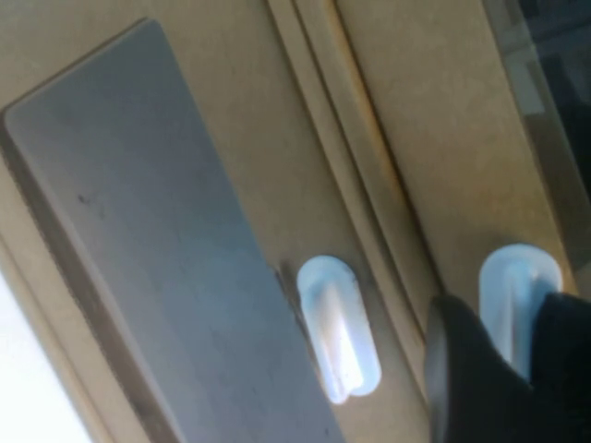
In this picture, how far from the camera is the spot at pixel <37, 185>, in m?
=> 0.167
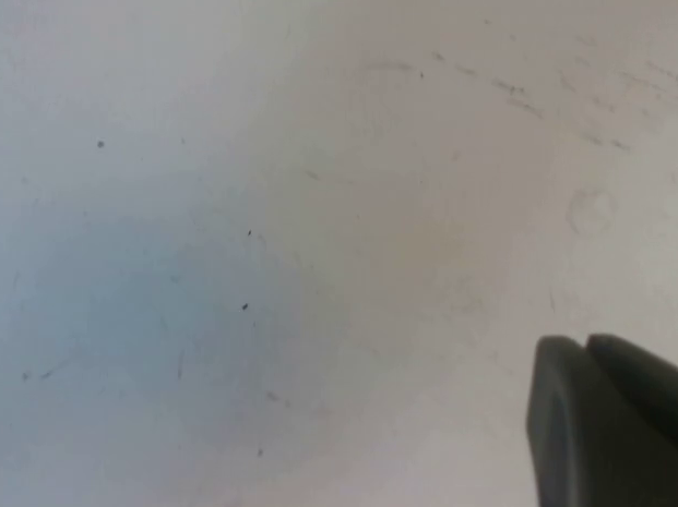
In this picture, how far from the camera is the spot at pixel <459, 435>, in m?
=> 0.291
